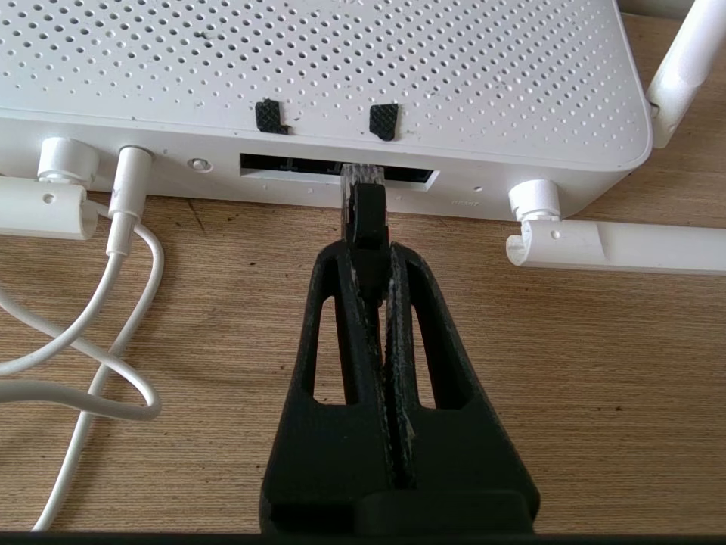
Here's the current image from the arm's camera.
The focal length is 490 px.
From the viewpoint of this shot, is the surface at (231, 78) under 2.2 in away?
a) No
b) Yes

a)

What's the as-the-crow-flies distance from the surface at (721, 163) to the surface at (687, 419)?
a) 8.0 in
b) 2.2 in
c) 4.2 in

c)

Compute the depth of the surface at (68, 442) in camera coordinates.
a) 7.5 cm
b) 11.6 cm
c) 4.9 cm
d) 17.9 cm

b)

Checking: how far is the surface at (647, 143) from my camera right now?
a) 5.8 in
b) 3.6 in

a)

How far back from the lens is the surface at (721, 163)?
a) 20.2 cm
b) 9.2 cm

a)

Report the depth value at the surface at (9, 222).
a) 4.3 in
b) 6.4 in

a)

